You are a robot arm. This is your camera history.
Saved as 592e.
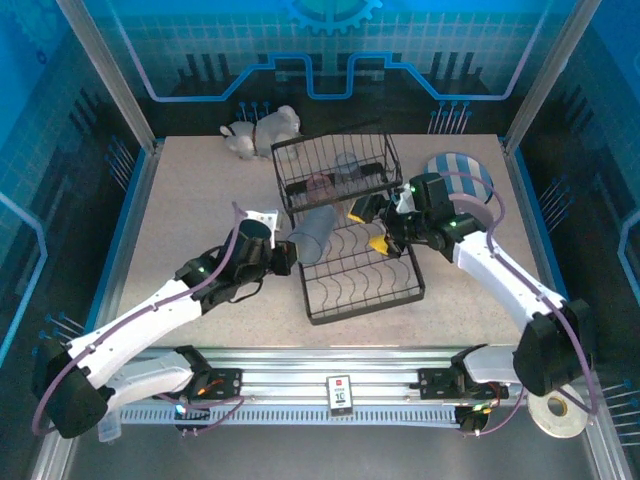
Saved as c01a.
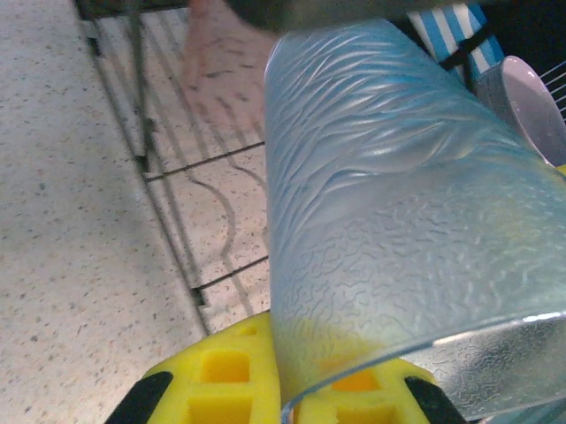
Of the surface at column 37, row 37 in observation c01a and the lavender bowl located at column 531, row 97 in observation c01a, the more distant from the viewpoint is the lavender bowl located at column 531, row 97 in observation c01a.
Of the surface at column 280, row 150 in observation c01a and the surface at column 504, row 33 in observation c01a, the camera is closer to the surface at column 280, row 150 in observation c01a.
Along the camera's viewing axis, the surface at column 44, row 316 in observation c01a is 22.3 cm out.
